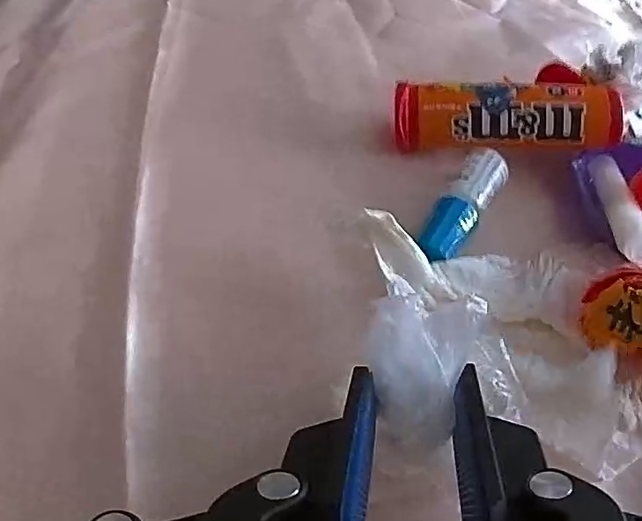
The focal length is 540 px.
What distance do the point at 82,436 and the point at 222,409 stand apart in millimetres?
47

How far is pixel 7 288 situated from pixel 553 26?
0.355 metres

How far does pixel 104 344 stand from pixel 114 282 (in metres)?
0.025

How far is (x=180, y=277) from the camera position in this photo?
18.9 centimetres

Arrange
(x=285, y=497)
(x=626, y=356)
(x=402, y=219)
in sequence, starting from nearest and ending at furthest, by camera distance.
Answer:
(x=285, y=497)
(x=626, y=356)
(x=402, y=219)

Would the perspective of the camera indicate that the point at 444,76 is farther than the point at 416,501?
Yes

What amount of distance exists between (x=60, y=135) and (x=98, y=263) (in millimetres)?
90

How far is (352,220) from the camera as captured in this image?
0.207 metres

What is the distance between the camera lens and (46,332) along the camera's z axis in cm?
17.4

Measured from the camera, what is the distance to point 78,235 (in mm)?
201

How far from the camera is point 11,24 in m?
0.324

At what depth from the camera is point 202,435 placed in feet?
0.505

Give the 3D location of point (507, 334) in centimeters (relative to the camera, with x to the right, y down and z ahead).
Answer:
(6.3, 2.6, 17.5)

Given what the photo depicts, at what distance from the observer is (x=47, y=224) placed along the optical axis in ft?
0.670

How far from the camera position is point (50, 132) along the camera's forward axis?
24.1 cm

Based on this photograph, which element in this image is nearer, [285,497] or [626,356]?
[285,497]

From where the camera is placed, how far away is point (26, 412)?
15.5 centimetres

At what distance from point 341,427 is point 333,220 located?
0.401 feet

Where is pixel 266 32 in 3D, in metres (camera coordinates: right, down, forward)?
(-0.036, -0.133, 0.299)

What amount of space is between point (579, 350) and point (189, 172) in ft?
0.550

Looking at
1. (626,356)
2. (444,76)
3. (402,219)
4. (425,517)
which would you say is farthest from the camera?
(444,76)

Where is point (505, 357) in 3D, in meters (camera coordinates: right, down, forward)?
(0.060, 0.032, 0.168)
